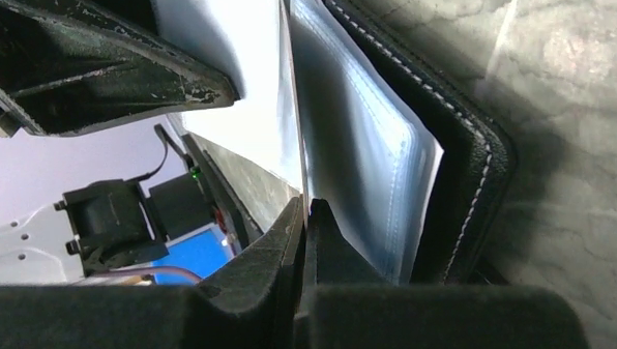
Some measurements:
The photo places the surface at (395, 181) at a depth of 93 millimetres.
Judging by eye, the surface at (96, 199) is 445 millimetres from the camera.
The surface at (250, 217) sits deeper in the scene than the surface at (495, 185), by 316 millimetres.
